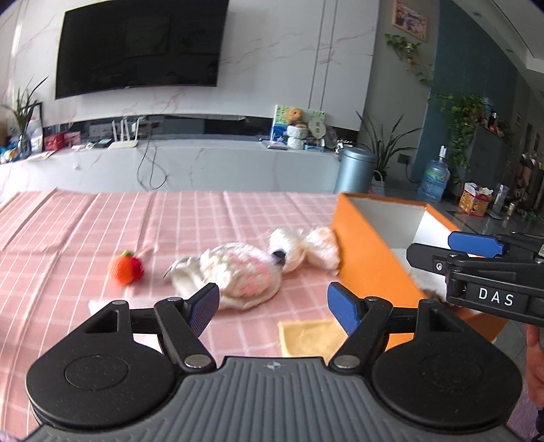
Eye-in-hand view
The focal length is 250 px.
Of the orange knitted fruit at <124, 268> and the counter at <102, 224>, which has the smaller depth? Reply in plain English. The orange knitted fruit at <124, 268> and the counter at <102, 224> differ in depth, and the closer of them is the orange knitted fruit.
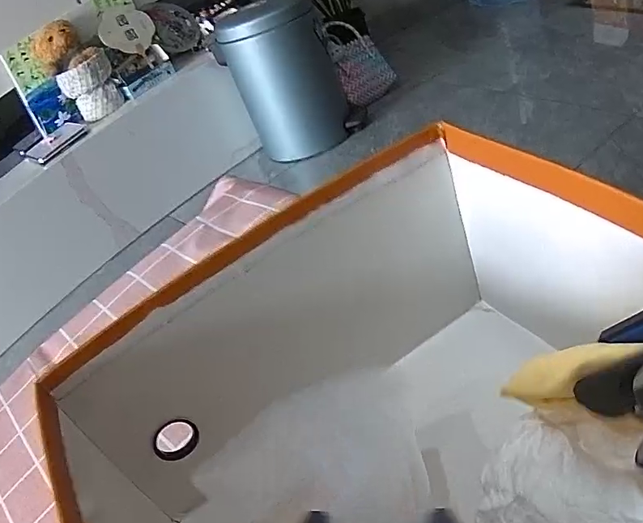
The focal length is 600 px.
Of pixel <90, 246> and pixel <473, 19>, which has the smaller depth? Reply in plain English. Pixel <90, 246> and pixel <473, 19> differ in depth, and the closer of them is pixel <90, 246>.
